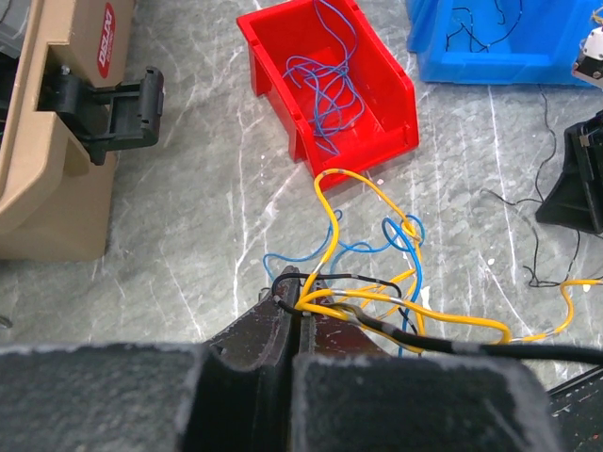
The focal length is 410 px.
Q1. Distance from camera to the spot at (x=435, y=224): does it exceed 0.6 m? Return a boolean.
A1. False

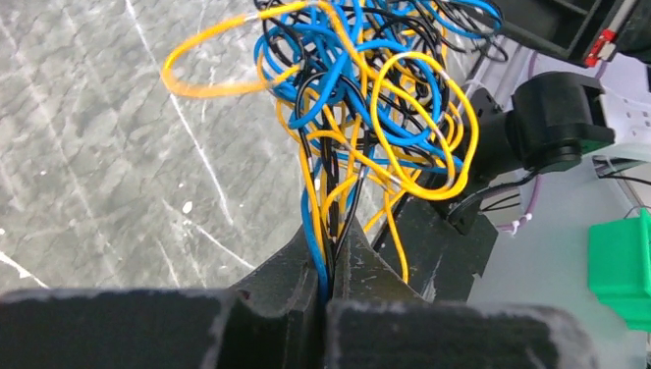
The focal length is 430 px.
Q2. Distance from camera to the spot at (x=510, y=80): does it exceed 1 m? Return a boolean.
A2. False

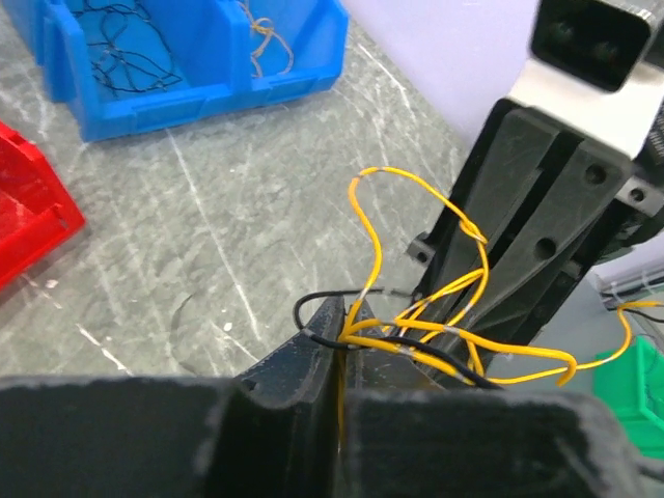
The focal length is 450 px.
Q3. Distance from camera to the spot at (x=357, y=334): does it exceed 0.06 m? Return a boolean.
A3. True

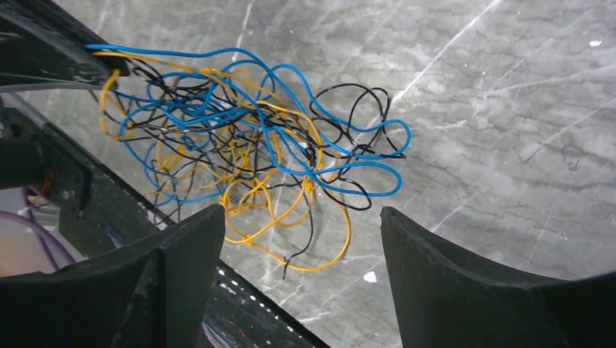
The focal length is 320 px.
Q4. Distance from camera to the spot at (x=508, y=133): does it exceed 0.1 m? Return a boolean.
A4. True

